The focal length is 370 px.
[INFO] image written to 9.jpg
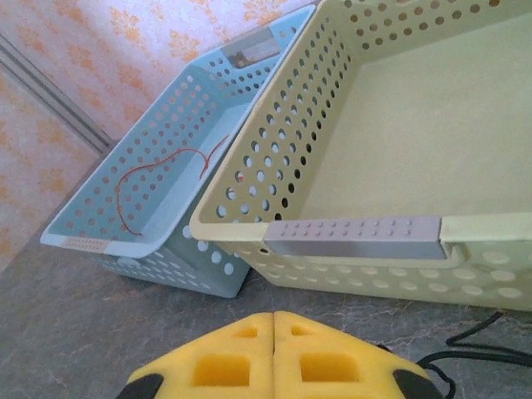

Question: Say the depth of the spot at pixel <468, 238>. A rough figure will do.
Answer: 5 in

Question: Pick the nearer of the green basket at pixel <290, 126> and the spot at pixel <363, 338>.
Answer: the spot at pixel <363, 338>

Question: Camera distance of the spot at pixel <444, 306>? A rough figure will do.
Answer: 8 in

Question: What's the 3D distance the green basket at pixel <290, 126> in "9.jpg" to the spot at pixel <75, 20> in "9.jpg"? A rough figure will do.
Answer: 17 in

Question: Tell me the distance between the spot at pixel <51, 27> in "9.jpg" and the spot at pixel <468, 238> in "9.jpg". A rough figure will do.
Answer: 26 in

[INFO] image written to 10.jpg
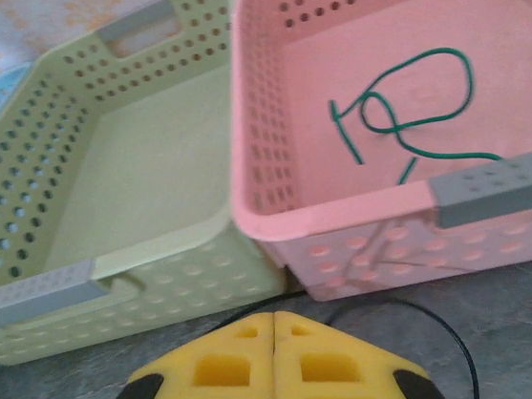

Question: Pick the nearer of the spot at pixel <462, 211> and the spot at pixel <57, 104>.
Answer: the spot at pixel <462, 211>

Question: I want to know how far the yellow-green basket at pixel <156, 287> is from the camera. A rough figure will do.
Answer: 7 in

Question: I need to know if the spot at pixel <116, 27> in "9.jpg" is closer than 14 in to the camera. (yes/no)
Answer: no

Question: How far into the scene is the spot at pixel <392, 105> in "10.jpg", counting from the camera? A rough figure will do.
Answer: 10 in

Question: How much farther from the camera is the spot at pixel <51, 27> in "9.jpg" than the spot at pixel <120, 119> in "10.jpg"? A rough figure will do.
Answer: 7 in

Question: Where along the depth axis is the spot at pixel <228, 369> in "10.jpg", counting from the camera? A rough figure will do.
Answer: 3 in

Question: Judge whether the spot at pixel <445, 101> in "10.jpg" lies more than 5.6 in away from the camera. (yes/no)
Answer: yes

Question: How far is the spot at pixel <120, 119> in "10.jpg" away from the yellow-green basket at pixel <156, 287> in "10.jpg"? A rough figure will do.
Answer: 11 in

